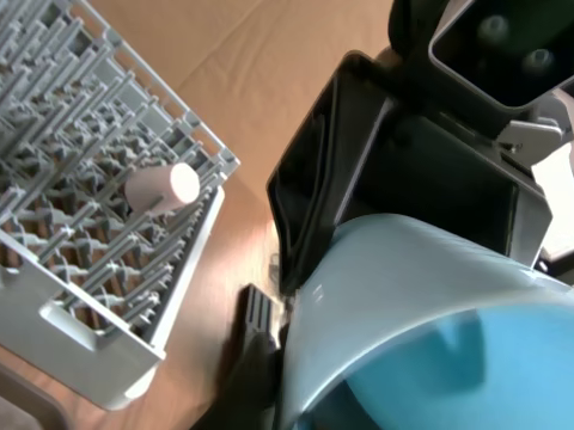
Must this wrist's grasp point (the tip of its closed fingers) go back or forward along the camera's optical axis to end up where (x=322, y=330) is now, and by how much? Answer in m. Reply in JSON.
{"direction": "back", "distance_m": 0.019}

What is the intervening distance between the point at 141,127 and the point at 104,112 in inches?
2.79

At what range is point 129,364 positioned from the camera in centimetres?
35.9

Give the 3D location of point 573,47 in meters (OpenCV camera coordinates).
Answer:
(0.088, -0.052, 0.119)

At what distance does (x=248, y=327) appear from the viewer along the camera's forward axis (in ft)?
2.070

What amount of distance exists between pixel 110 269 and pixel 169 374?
164 mm

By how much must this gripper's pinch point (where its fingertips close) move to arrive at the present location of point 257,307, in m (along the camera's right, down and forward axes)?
(-0.051, 0.129, 0.587)

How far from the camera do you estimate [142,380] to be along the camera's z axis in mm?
392

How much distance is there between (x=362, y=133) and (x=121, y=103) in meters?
0.641

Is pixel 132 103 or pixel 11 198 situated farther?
pixel 132 103

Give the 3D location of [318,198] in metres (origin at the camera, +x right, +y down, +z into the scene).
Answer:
(0.010, -0.005, 0.122)

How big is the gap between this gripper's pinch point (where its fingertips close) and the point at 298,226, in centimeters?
4.8

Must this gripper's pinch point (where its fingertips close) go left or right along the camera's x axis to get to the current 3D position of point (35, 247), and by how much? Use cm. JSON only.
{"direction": "left", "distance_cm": 27.6}

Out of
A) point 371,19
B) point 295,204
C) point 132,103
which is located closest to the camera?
point 295,204

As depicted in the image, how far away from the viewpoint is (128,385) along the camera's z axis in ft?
1.215

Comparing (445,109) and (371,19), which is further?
(371,19)

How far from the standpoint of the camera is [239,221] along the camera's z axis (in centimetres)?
86.7

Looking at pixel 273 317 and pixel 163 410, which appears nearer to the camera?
pixel 163 410

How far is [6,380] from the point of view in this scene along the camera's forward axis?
32.6 cm

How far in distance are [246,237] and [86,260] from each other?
1.375 feet

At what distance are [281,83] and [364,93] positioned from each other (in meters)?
0.766

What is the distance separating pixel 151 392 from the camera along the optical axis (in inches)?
17.30

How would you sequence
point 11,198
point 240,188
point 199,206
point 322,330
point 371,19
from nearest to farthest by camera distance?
point 322,330 → point 11,198 → point 199,206 → point 371,19 → point 240,188

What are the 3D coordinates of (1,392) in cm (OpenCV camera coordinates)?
(-23.9, 14.9, 32.1)

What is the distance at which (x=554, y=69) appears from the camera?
12.7 centimetres

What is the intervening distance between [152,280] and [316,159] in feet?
1.238

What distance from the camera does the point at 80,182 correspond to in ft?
1.720
